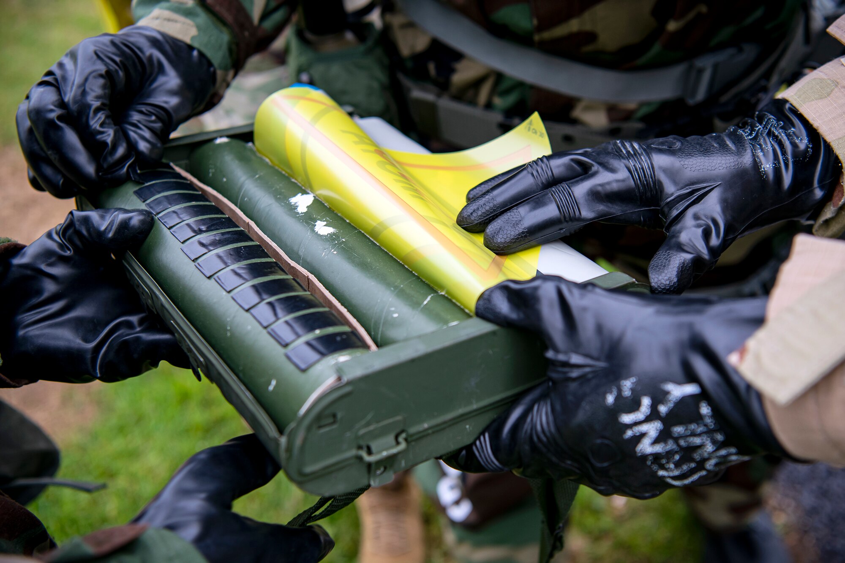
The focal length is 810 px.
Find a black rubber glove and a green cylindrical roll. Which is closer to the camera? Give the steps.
Black rubber glove: pixel (623, 390), depth: about 47.2 cm
Green cylindrical roll: pixel (324, 243), depth: about 56.0 cm
Compare the depths: 47.2 < 56.0
Closer to the camera: black rubber glove
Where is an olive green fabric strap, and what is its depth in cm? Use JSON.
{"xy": [325, 507], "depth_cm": 55.6}
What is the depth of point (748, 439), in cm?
46.1
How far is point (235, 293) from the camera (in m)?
0.512
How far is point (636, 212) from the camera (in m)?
0.587
